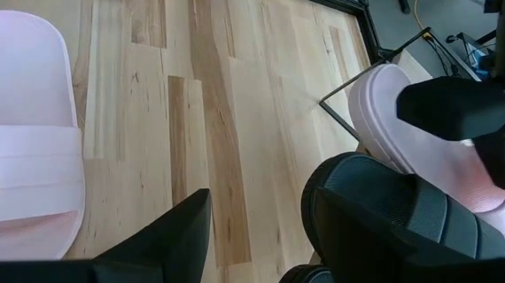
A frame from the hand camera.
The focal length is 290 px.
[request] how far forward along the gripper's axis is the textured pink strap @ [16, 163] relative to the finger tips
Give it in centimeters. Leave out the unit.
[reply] 9.8
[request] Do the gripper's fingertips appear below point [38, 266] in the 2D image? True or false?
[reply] False.
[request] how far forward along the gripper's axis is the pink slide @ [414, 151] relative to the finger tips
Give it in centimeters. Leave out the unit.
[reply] 11.8
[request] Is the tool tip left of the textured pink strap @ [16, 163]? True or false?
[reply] False.
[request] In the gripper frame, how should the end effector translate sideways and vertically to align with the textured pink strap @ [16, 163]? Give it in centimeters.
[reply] left by 17.6 / down by 2.7
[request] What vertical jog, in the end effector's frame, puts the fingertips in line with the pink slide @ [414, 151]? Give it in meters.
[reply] down by 0.025
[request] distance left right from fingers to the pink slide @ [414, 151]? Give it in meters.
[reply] right by 0.128
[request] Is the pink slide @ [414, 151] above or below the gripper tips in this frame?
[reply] Above.
